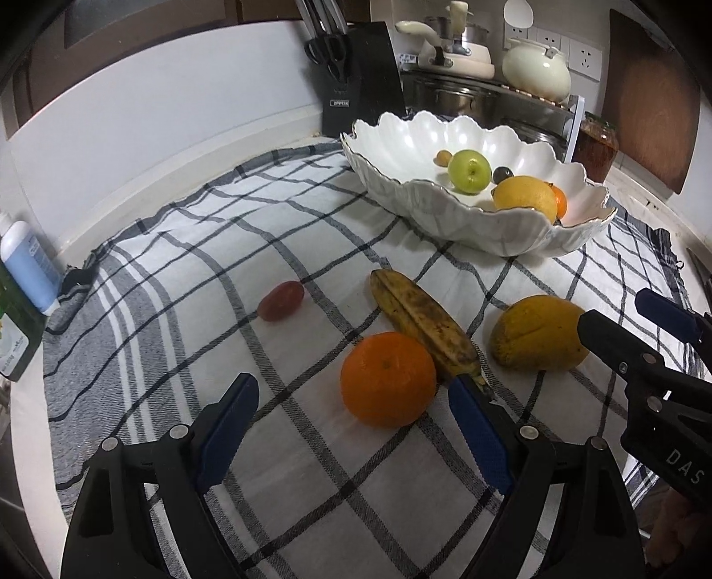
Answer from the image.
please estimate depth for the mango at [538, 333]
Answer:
~125 mm
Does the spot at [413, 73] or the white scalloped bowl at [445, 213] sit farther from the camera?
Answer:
the spot at [413, 73]
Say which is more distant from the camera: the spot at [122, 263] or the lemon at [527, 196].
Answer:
the spot at [122, 263]
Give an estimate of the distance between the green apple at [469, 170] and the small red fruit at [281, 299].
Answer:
~221 mm
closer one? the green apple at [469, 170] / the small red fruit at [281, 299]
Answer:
the small red fruit
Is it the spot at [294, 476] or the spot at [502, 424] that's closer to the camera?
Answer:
the spot at [502, 424]
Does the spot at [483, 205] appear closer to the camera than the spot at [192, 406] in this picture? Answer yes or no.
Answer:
no
